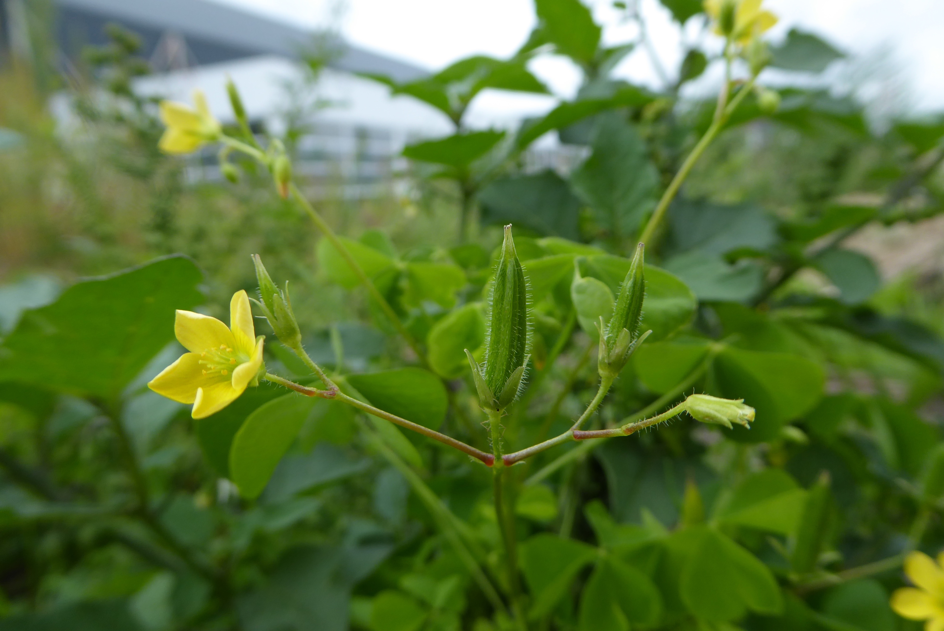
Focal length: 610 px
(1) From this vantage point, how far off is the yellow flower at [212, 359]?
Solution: 5.7 cm
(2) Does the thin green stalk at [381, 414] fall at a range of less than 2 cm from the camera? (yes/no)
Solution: No
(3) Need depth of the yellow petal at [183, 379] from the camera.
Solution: 5.5 cm
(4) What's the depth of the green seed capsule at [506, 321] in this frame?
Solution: 5.1 cm
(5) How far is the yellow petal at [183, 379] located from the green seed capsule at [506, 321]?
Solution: 3.0 cm
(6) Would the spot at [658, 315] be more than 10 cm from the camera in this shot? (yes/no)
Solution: No
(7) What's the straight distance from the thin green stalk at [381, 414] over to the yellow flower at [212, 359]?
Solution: 1.8 cm
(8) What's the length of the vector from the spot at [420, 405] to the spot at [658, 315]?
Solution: 2.9 cm
